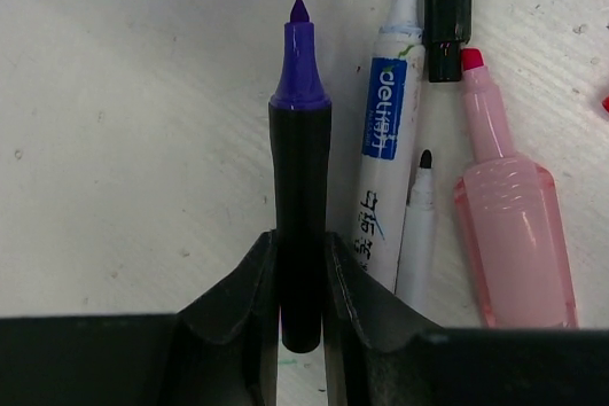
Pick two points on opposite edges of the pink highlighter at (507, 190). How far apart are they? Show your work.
Physical size ~ 2.6 cm
Opposite edges: (456, 201), (552, 181)
Apparent size = sqrt((552 - 456)**2 + (201 - 181)**2) = 98 px
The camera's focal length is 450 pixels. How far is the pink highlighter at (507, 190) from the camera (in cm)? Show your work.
Depth = focal length * physical size / apparent size = 450 * 2.6 / 98 = 11.9 cm
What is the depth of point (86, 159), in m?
0.177
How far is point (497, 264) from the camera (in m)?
0.124
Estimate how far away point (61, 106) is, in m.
0.176
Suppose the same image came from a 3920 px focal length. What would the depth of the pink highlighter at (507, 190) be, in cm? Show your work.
Depth = focal length * physical size / apparent size = 3920 * 2.6 / 98 = 104.0 cm
